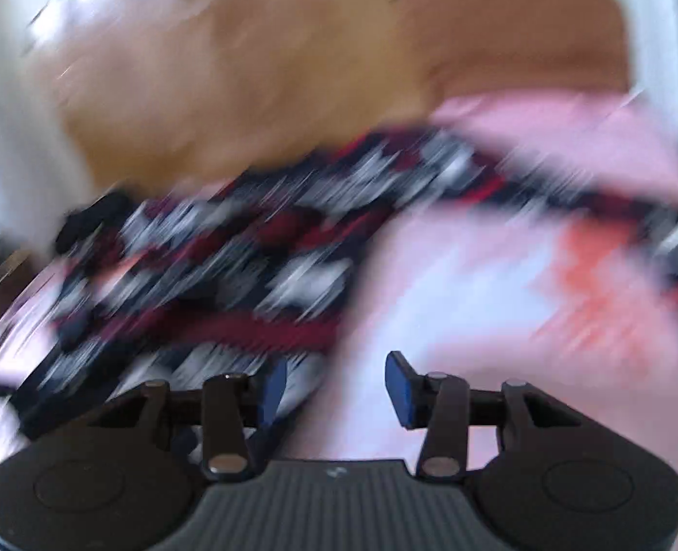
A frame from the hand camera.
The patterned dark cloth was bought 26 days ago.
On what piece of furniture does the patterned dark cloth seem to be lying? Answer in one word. Bed
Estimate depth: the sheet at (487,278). 0.199 meters
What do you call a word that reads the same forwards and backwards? A word that reads the same in both directions is called a palindrome.
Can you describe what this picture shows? A black gripper with two fingers points towards a blurry, crumpled dark cloth with red and white patterning, lying on pink bedding in front of a brown headboard.
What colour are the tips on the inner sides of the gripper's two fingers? Blue
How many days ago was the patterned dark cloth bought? The patterned dark cloth was bought 26 days ago.
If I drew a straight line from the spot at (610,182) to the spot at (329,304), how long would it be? 0.247 meters
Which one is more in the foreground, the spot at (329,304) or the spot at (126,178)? the spot at (329,304)
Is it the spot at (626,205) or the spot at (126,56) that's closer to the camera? the spot at (626,205)
